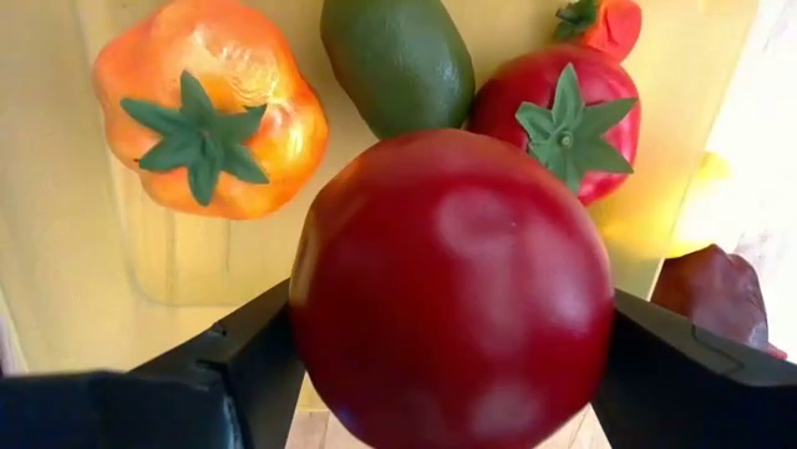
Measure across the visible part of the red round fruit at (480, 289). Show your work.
True size ≈ 6.2 cm
Endpoints: (290, 289), (612, 289)
Size in pixels = 612 - 290 = 322 px
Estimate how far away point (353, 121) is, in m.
0.196
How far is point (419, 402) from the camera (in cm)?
6.9
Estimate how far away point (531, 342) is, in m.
0.066
